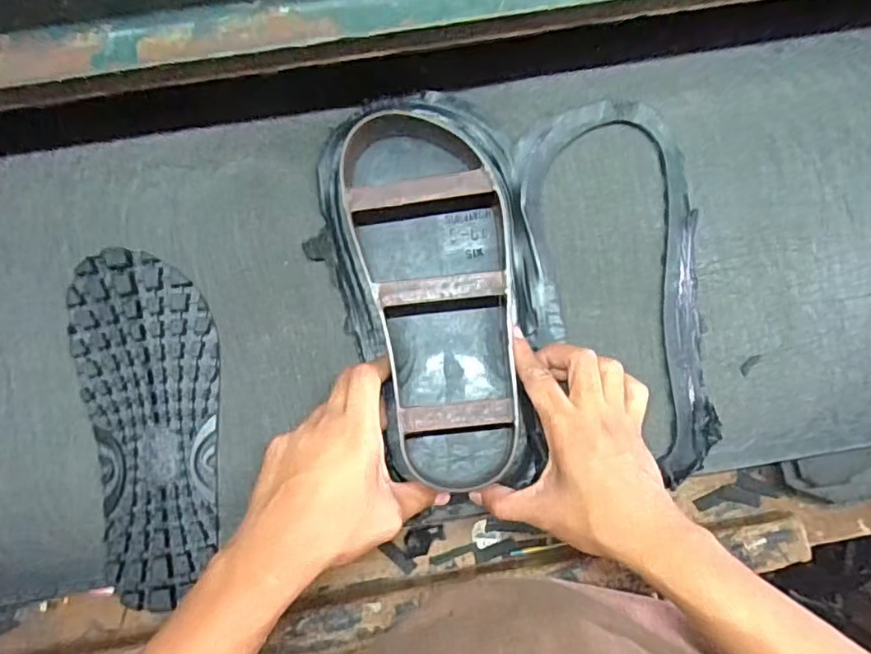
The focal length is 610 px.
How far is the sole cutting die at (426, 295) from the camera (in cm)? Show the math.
Edges: (394, 100), (488, 482)
True size: about 27.8 cm
Apparent size = sqrt((488 - 394)^2 + (482 - 100)^2) = 393 px
Distance = focal length * true size / apparent size = 610 * 27.8 / 393 = 43.2 cm
